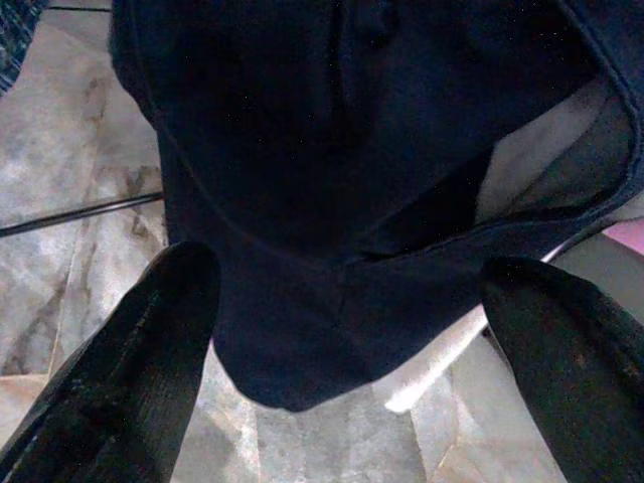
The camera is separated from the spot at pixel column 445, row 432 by 75.3 centimeters.
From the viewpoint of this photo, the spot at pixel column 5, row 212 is 66.8 centimeters away.
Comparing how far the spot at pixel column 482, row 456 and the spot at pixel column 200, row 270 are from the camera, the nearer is the spot at pixel column 200, row 270.
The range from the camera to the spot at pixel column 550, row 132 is 9.8 centimeters.
